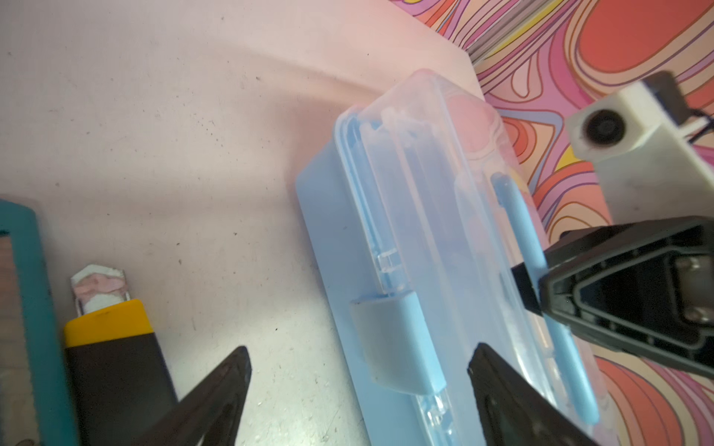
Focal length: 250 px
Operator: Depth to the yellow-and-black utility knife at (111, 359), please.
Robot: About 11.8 centimeters from the camera.
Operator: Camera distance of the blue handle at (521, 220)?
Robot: It's 12.4 centimeters away.
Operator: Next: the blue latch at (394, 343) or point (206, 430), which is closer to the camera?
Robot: Pretty sure it's point (206, 430).
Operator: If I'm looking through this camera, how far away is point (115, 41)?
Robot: About 16.6 centimeters.
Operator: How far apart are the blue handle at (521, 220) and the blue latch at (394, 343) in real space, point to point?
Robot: My estimate is 9.0 centimeters.
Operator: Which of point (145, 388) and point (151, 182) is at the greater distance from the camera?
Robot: Farther: point (151, 182)
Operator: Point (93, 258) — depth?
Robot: Depth: 13.3 centimeters.
